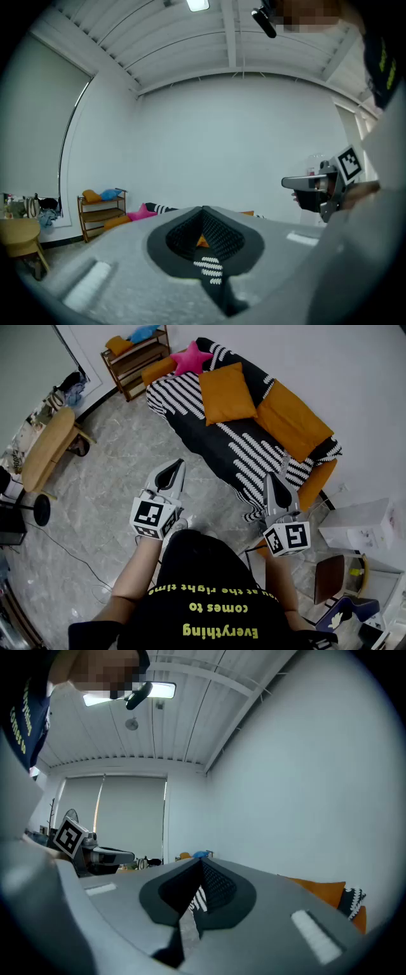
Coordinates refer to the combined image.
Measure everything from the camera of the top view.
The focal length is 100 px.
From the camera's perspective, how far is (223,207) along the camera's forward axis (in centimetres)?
107.3

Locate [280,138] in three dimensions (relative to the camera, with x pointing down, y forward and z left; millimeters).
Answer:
(-300, 1034, -1009)

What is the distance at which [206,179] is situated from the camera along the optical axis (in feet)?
3.84

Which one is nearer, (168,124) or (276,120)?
(276,120)

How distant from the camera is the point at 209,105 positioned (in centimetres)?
131.7

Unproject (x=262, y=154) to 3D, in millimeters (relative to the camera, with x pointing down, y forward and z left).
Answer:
(-96, 1068, -725)

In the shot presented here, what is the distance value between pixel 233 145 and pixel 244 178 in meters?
0.42

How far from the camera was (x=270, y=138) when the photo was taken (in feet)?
3.51

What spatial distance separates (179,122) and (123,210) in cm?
176.1

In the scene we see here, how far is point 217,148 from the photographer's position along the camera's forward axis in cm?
120.1

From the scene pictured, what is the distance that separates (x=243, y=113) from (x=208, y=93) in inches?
26.18

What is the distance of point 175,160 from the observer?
1.30 meters

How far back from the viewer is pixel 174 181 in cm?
126.3

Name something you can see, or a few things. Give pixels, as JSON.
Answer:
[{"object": "panelled white ceiling", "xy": [189, 51]}, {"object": "flat lamp", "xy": [198, 4]}]

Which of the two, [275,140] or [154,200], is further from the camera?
[154,200]

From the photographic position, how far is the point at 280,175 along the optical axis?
97.8cm

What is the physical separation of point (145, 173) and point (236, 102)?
5.810 feet

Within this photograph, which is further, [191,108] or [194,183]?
[191,108]
